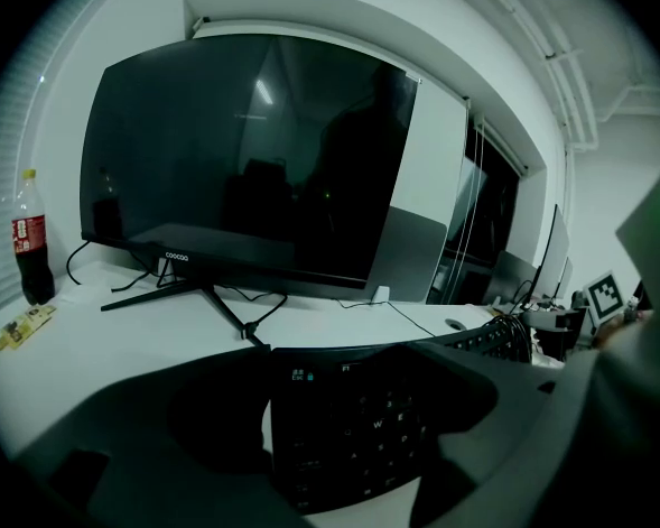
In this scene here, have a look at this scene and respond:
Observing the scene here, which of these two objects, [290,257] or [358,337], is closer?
[290,257]

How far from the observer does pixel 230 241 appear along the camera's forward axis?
0.222 meters

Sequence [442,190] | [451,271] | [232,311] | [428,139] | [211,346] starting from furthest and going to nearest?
[451,271] → [442,190] → [428,139] → [232,311] → [211,346]

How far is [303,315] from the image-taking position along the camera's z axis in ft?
1.108

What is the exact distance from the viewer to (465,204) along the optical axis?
0.789 meters

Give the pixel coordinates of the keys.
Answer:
[356, 427]

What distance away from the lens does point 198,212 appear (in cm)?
20.1

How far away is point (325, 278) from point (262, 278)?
180mm

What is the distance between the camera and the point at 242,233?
22.1cm

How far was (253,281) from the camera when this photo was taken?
37.1cm

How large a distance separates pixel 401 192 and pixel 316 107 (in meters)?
0.488

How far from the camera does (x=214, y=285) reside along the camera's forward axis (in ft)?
1.179

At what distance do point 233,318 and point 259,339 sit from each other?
5.5 centimetres

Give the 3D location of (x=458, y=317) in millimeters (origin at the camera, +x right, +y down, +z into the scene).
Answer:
(398, 170, 433)

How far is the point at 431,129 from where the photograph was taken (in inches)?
20.05

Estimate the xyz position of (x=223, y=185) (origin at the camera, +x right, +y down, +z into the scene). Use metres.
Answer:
(-0.143, -0.104, 0.194)

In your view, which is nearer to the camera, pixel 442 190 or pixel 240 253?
pixel 240 253

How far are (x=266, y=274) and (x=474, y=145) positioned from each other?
1.243m
